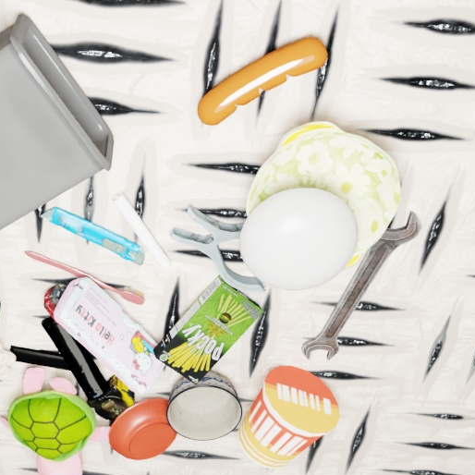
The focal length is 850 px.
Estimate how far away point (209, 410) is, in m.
1.279
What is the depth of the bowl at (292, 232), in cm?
107.1
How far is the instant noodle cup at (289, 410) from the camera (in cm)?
129.9
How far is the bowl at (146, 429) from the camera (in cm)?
134.4
